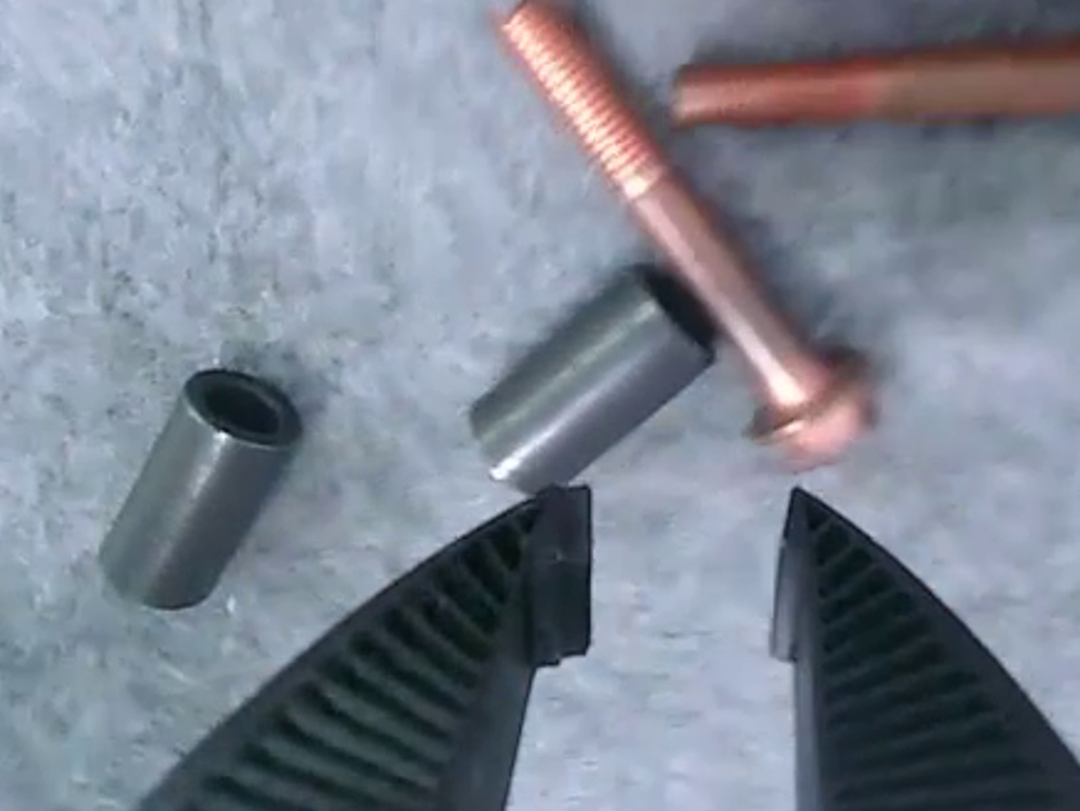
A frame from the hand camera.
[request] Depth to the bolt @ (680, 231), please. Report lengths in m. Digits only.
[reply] 0.15
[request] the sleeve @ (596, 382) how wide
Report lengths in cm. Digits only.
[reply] 2
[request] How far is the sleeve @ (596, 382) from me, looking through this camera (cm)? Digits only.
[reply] 15
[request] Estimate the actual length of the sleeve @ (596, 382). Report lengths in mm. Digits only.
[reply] 37
